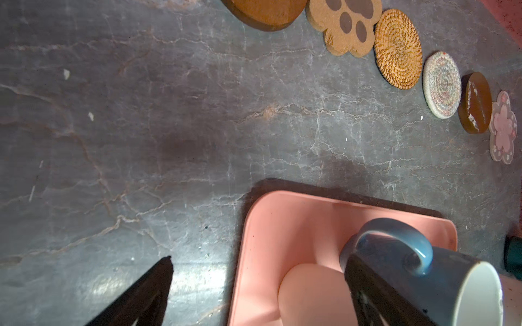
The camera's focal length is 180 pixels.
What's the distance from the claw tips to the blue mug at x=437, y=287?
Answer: That's about 0.139 m.
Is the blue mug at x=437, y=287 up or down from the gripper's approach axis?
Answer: Move the gripper down.
